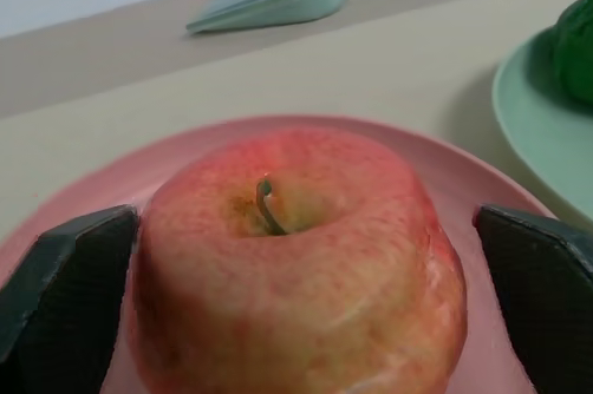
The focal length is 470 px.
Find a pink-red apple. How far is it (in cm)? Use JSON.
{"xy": [307, 343], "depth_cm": 6.9}
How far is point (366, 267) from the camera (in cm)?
7.6
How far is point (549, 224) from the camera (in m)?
0.077
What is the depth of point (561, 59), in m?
0.195
